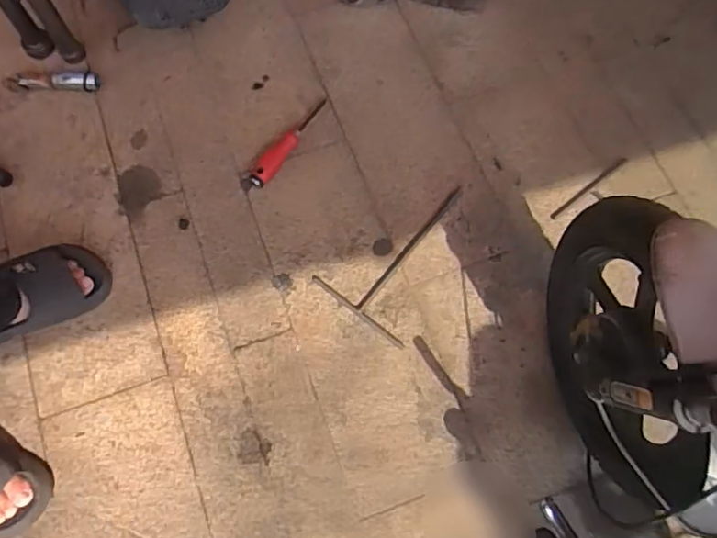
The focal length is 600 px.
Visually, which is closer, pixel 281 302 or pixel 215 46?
pixel 281 302

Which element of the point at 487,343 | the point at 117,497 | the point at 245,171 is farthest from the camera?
the point at 245,171

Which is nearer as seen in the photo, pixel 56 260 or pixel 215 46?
pixel 56 260

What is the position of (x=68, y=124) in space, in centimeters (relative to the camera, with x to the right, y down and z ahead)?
(-51.2, -25.5, 105.6)

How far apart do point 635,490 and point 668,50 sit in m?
0.881

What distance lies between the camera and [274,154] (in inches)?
40.54

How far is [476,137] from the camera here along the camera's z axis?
1069mm

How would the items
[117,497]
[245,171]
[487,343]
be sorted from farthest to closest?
[245,171] → [487,343] → [117,497]

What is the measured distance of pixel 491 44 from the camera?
44.93 inches

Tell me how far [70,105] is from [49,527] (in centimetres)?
69.6

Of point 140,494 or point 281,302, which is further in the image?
point 281,302

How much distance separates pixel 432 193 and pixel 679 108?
1.694 ft

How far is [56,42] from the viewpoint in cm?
109.2

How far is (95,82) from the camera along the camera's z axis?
41.99 inches

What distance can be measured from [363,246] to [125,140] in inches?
17.97

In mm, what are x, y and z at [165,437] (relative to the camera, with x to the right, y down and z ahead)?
(-282, 246, 875)

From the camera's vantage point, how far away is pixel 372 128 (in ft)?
3.524

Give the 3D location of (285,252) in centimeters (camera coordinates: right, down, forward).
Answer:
(-12.1, -2.6, 98.3)

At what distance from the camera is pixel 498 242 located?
100.2 cm

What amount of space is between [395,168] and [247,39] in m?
0.392

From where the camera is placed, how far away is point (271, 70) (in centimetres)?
111.7

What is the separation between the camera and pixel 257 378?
912 mm

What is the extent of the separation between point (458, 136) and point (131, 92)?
0.590 m
